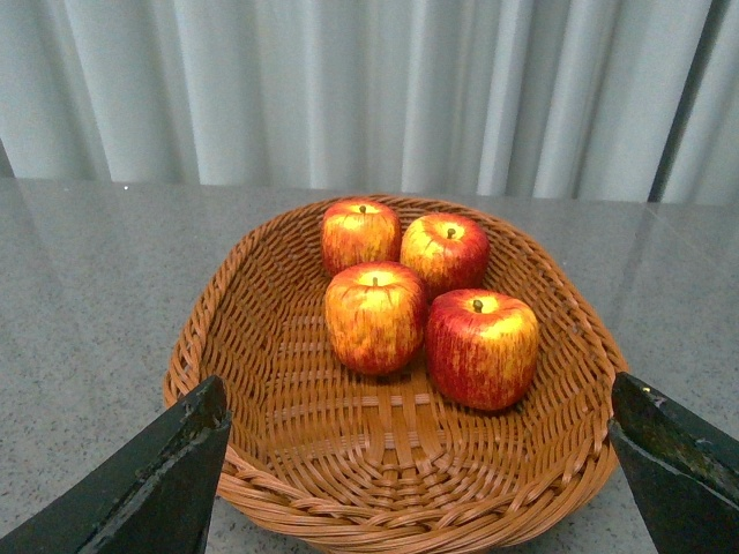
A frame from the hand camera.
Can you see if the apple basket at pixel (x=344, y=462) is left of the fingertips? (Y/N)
Y

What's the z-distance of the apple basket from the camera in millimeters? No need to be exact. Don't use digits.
two hundred forty-one millimetres

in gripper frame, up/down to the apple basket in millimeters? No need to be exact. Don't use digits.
down: one hundred thirty-two millimetres

